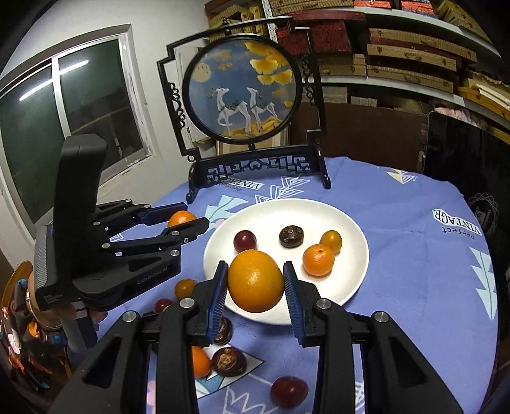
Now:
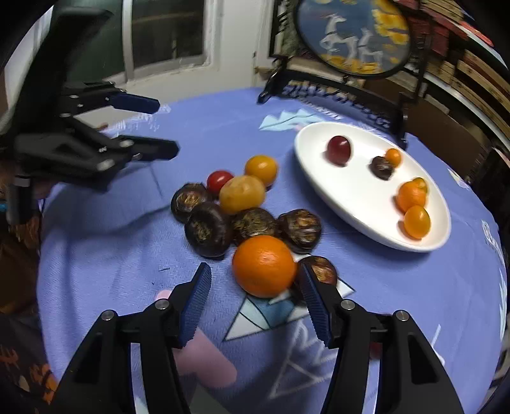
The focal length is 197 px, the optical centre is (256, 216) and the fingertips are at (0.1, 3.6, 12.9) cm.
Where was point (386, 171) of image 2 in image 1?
[294, 240]
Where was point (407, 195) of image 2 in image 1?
[310, 261]
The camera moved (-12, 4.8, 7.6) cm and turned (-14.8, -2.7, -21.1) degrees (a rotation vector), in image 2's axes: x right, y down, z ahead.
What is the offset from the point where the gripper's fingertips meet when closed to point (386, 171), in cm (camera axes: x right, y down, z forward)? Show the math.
Same point in image 1: (294, 240)
Lens distortion: too large to triangulate
Depth ≈ 23.9 cm
Right of the camera ≈ 19.3 cm
Down from the camera ≈ -6.7 cm
From the fingertips = (right, down, depth) − fingertips = (19.3, -6.7, 23.9) − (0.1, 3.6, 12.9) = (19.2, -10.3, 11.0) cm
Is that point where the fingertips would close? no
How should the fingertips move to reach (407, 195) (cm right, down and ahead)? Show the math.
Same point in image 1: (310, 261)
Lens distortion: too large to triangulate
Depth ≈ 19.1 cm
Right of the camera ≈ 18.9 cm
Down from the camera ≈ -2.7 cm
From the fingertips = (right, down, depth) − fingertips = (18.9, -2.7, 19.1) − (0.1, 3.6, 12.9) = (18.8, -6.3, 6.2) cm
Is that point where the fingertips would close? no
